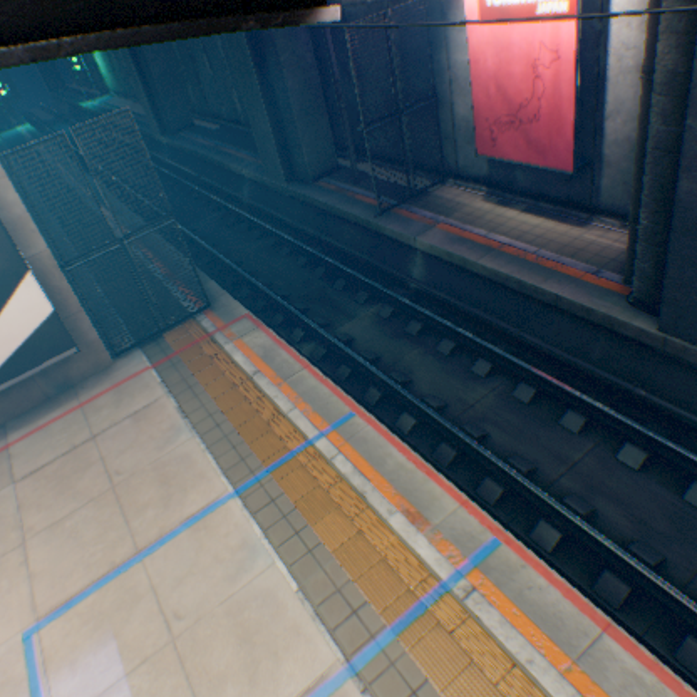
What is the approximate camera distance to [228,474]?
8.73 meters

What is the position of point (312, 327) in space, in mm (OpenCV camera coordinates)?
(-937, -571, 13050)

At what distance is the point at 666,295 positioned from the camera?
8.91 metres

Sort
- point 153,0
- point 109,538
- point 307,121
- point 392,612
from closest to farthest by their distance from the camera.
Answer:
point 153,0 → point 392,612 → point 109,538 → point 307,121

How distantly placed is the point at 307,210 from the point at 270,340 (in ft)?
25.0

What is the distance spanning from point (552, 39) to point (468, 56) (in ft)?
7.16

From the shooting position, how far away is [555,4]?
961 centimetres

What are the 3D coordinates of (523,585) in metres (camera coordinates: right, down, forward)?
(1.98, 2.69, 6.73)

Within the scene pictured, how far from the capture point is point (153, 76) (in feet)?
82.4

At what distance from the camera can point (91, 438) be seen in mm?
9965

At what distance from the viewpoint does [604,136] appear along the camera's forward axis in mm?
11096

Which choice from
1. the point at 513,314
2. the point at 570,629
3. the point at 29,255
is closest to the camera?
the point at 570,629

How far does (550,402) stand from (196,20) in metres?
9.64

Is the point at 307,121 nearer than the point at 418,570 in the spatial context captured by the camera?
No

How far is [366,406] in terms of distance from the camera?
11.1 m

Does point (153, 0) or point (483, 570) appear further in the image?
point (483, 570)

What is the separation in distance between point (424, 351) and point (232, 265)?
23.4ft

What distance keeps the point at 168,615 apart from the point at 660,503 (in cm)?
710

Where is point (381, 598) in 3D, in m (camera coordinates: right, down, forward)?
(0.35, 2.97, 6.87)

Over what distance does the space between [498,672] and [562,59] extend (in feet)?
33.0

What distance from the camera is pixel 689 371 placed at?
932 centimetres

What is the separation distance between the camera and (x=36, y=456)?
986 centimetres

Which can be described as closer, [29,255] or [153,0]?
[153,0]
